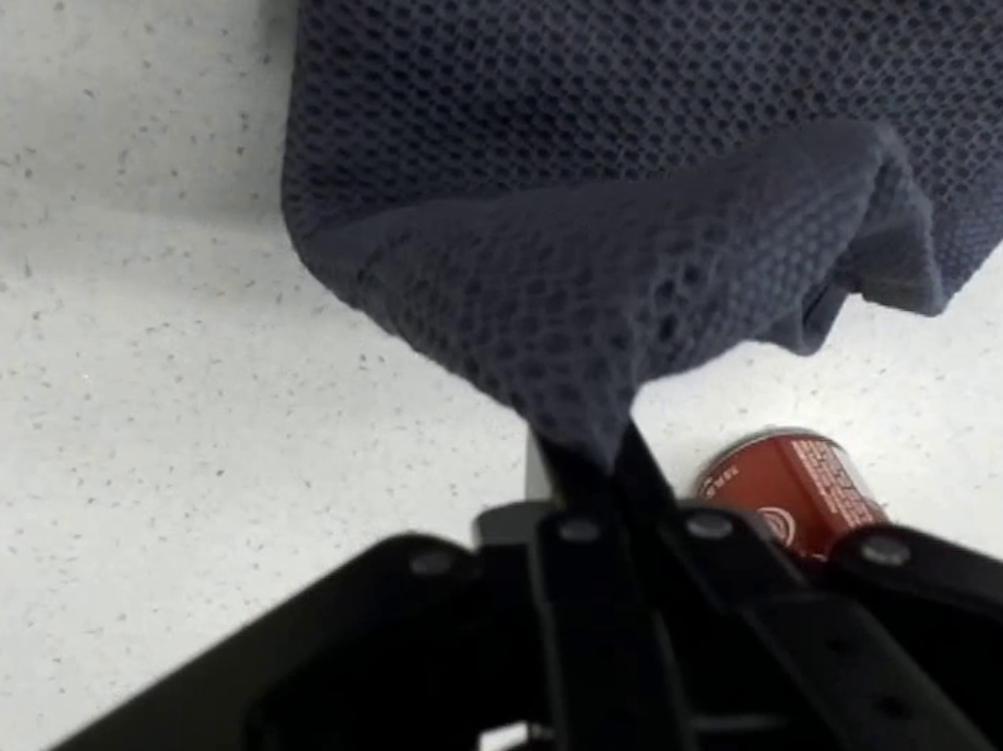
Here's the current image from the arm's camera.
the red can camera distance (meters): 0.342
